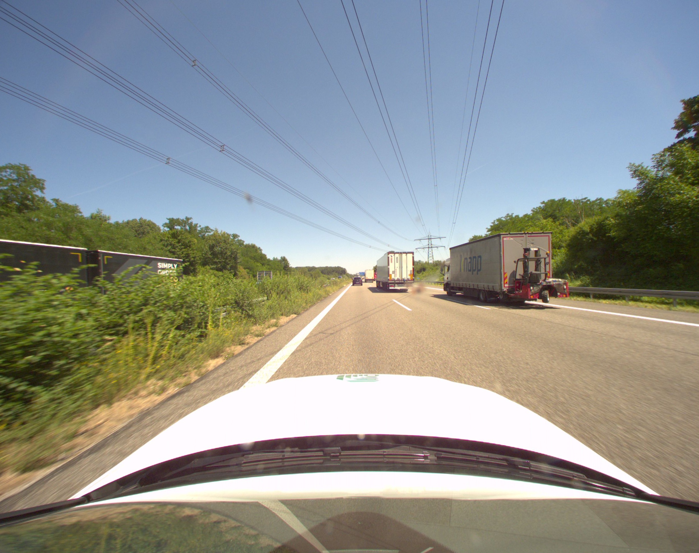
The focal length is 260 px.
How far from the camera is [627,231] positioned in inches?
641

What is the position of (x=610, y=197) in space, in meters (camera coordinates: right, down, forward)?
(19.35, -5.76, 19.80)

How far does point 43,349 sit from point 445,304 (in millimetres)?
14309

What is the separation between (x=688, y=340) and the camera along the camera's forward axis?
586 centimetres

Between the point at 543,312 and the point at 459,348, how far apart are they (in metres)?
7.67

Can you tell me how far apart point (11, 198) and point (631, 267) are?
62767 mm

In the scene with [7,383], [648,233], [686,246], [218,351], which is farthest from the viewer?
[648,233]

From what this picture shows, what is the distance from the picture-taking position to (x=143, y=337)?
13.3 ft

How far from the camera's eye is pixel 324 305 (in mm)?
14436

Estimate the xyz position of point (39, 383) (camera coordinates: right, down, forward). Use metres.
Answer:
(-3.47, 1.18, 2.88)

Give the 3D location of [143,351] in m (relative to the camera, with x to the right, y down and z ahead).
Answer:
(-3.26, 1.16, 4.05)

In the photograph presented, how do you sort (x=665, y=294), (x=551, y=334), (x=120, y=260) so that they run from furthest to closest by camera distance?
(x=120, y=260) > (x=665, y=294) > (x=551, y=334)

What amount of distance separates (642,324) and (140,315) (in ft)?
41.5

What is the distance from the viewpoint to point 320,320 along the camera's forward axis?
9.38 meters

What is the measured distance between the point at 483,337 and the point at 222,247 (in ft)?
189

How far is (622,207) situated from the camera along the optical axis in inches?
658

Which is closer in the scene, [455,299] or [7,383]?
[7,383]

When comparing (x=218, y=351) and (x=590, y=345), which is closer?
(x=218, y=351)

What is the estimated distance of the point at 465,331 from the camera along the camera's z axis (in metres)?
7.15

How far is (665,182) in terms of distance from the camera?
14.4 m

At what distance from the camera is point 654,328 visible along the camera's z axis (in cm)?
728

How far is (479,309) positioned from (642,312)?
5657mm

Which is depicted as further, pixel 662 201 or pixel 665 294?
pixel 662 201
